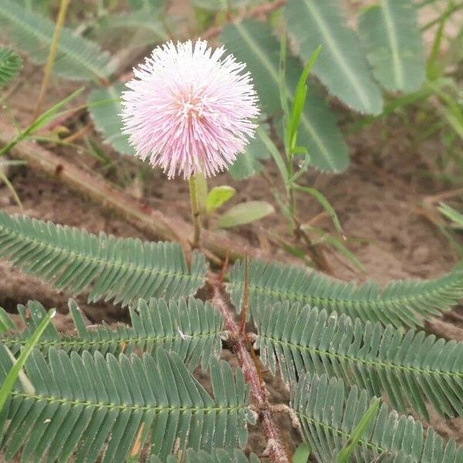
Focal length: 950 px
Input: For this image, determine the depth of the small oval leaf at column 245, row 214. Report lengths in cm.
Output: Roughly 15.9 centimetres.
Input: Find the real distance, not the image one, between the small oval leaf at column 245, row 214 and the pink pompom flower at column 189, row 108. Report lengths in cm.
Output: 4.2 centimetres or so.
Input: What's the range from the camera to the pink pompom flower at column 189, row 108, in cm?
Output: The camera is 11.9 centimetres from the pink pompom flower at column 189, row 108.
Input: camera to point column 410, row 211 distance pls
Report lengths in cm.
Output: The depth is 18.2 centimetres.
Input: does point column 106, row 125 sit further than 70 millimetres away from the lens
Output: yes
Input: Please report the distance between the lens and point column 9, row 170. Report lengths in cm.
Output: Point column 9, row 170 sits about 16.5 centimetres away.
